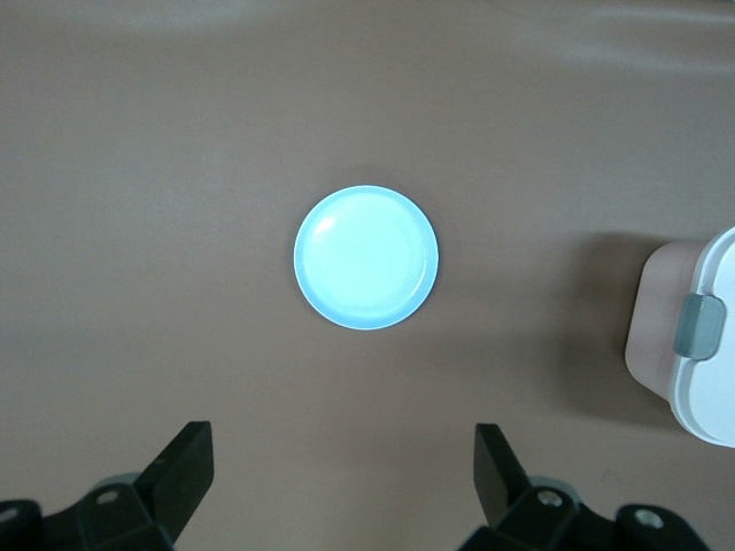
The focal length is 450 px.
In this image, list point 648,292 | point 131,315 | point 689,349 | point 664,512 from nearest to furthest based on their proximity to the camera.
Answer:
point 664,512, point 689,349, point 648,292, point 131,315

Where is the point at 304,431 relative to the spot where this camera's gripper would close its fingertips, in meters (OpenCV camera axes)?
(-0.081, 0.145, 0.447)

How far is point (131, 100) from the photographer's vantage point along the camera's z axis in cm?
57.1

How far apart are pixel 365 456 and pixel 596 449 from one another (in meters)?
0.322

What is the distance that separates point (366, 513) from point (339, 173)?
1.545 feet

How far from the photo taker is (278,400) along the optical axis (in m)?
0.607

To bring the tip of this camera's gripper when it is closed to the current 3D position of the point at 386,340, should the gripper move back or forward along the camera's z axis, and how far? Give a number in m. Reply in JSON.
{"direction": "forward", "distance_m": 0.437}

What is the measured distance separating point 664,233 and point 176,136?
658 mm

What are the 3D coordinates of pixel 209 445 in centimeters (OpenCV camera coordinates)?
(-5.5, 5.7, 15.2)

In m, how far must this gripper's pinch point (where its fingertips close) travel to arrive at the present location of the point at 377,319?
0.424

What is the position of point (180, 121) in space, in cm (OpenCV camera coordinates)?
(-24.7, -20.7, 57.4)

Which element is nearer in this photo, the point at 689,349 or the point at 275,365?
the point at 689,349

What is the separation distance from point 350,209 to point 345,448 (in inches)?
12.85

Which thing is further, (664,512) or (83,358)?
(83,358)

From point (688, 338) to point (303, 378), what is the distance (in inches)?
17.66

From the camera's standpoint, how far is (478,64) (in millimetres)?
570

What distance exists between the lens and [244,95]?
1.875 feet

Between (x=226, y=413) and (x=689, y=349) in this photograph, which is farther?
(x=226, y=413)

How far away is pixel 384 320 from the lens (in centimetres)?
58.6

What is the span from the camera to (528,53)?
0.569 m

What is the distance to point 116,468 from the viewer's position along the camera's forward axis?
615 mm

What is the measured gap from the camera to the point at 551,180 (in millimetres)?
584

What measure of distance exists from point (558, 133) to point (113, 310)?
25.07 inches

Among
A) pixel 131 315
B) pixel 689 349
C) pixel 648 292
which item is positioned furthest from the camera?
pixel 131 315

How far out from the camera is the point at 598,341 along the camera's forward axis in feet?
1.979

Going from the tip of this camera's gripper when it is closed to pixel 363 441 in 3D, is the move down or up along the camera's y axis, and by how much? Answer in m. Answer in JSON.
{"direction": "down", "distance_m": 0.160}

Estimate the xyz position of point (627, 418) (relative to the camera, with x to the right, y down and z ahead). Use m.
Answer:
(0.356, 0.192, 0.613)
